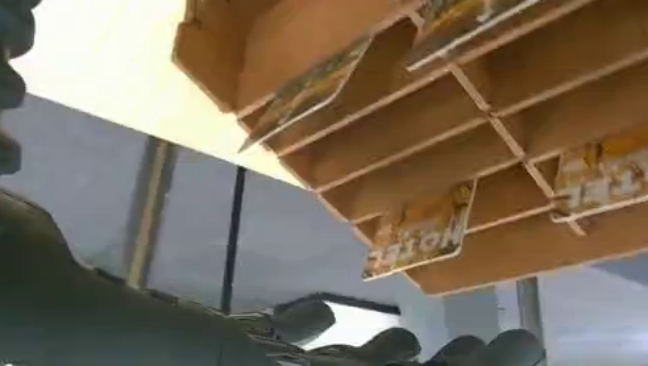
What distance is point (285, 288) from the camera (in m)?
3.429

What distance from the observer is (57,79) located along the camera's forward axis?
38.1 cm

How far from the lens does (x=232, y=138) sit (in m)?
0.438

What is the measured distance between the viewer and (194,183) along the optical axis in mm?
2226

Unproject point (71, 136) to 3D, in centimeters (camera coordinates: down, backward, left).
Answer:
(-14.8, -197.0, 80.3)

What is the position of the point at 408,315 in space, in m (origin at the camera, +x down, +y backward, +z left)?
(0.330, -1.392, -0.213)

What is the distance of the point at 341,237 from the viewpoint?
2675 millimetres

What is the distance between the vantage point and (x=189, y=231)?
8.704 ft

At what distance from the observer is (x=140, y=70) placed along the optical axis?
36.9 centimetres

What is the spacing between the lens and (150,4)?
31.9 centimetres

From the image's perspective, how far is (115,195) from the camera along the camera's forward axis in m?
2.344
